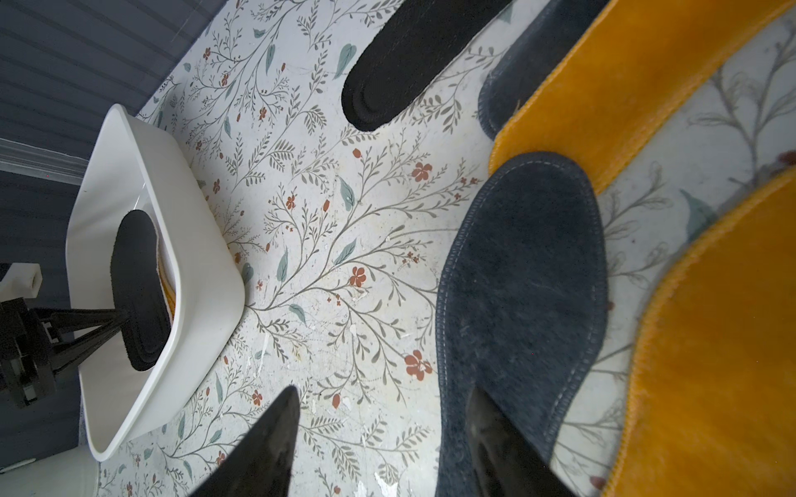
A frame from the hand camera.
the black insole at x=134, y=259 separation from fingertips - 442 mm.
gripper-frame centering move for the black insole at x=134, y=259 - 342 mm to the left and 98 mm down.
